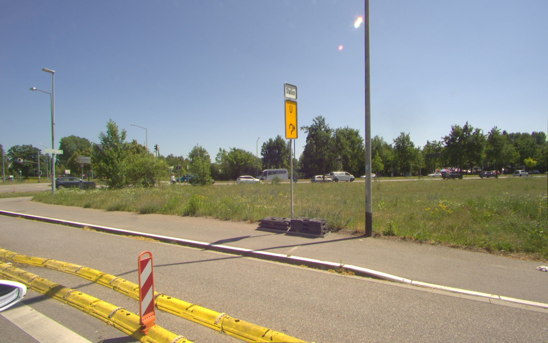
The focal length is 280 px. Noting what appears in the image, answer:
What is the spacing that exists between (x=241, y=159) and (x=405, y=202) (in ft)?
190

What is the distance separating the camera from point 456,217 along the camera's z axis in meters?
8.44

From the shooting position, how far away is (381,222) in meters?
6.95

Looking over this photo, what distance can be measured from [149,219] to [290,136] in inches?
220

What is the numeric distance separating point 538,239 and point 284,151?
65.0 m

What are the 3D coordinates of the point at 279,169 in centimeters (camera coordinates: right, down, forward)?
(115, -168, 6695)

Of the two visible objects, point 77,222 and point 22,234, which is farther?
point 77,222

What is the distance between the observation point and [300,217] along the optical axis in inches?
293

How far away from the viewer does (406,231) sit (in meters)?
6.55

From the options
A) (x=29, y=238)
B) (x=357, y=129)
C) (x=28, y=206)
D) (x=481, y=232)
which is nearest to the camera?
(x=481, y=232)

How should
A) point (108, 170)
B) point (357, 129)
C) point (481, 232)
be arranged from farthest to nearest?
1. point (357, 129)
2. point (108, 170)
3. point (481, 232)

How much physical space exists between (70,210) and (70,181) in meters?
26.5

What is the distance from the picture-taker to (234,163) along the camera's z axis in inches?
2671

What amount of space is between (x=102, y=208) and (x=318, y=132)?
119 feet

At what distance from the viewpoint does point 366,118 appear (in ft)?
21.0

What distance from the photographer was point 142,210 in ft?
35.2

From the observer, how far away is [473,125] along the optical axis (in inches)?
2046

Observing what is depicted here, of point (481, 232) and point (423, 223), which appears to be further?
point (423, 223)

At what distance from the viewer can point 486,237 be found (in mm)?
5895

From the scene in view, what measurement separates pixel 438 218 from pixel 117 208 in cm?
1193

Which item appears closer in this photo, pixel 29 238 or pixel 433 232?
pixel 433 232

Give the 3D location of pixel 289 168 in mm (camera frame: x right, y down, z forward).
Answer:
(4361, -2195, 79787)

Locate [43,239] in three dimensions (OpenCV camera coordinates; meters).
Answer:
(-5.80, 1.52, 7.05)
